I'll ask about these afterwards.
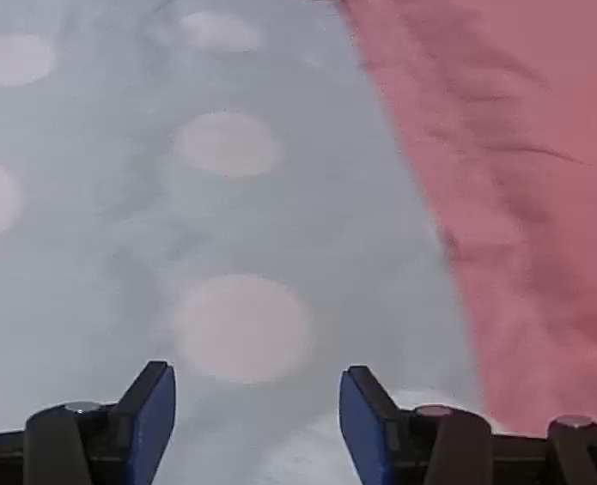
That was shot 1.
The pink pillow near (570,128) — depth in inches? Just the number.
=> 15.2
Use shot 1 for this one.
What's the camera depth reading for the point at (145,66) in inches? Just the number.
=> 17.5
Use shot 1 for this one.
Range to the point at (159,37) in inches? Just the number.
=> 18.7
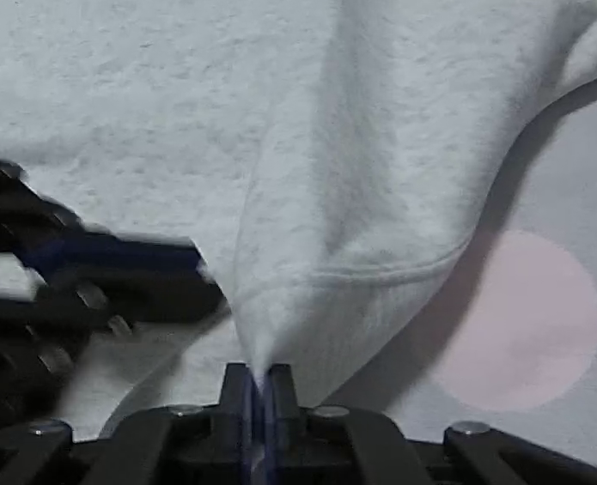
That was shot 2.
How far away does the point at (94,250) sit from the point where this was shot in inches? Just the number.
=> 7.5
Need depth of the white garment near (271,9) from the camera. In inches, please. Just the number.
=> 12.2
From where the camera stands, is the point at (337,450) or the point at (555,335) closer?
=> point at (337,450)
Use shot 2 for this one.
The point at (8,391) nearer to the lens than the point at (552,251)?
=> Yes
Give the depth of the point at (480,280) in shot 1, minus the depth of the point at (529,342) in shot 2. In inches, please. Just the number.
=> 6.2
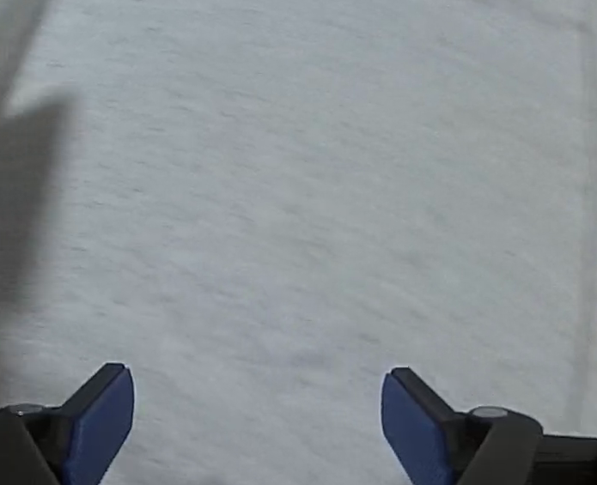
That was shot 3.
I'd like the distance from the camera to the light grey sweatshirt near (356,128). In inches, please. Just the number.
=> 11.4
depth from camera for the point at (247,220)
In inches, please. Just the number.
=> 10.7
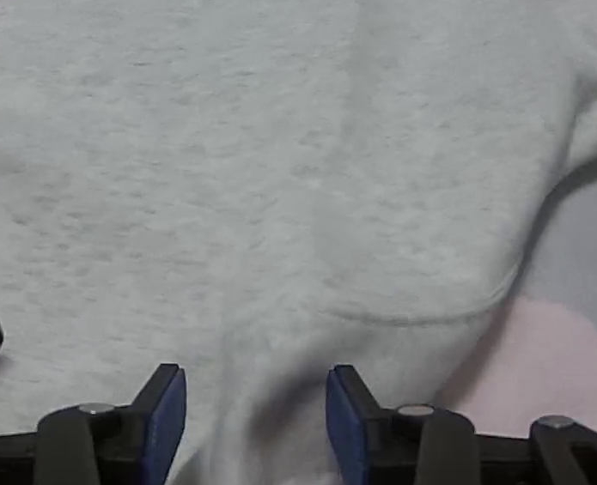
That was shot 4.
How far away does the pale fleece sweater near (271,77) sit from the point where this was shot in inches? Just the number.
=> 11.1
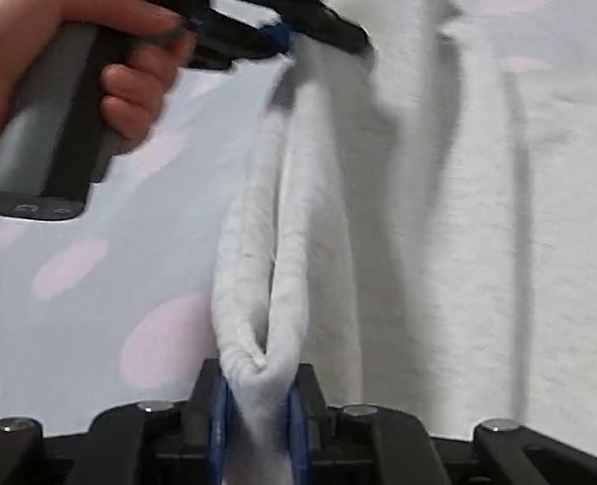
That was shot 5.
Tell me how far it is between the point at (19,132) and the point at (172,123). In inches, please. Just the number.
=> 16.7
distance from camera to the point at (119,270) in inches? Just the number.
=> 18.4
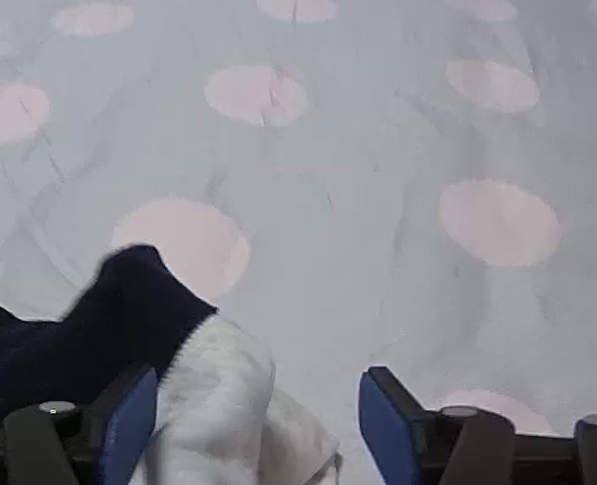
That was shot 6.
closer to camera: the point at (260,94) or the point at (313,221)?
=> point at (313,221)
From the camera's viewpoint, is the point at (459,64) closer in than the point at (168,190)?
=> No
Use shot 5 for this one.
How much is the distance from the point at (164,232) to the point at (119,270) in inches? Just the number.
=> 1.8
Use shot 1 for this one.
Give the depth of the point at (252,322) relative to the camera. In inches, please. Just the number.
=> 12.7
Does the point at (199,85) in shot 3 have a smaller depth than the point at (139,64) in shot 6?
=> Yes
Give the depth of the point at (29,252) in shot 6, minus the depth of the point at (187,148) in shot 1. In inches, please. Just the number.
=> -3.8
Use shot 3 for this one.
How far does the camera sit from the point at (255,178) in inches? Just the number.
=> 11.1
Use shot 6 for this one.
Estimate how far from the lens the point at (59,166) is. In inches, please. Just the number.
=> 13.8
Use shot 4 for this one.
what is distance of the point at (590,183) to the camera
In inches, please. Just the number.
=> 10.5
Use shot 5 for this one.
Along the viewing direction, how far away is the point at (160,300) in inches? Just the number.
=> 16.3
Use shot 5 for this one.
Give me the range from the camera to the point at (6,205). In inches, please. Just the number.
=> 9.0
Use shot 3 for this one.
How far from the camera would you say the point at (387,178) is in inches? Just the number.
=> 10.8
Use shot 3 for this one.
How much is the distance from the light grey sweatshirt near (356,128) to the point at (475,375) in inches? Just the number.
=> 4.9
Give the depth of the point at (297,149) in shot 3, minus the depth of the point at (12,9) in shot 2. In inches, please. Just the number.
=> -3.0
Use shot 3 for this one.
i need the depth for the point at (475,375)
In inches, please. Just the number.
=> 9.0
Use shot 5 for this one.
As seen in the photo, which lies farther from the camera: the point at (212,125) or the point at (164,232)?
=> point at (212,125)
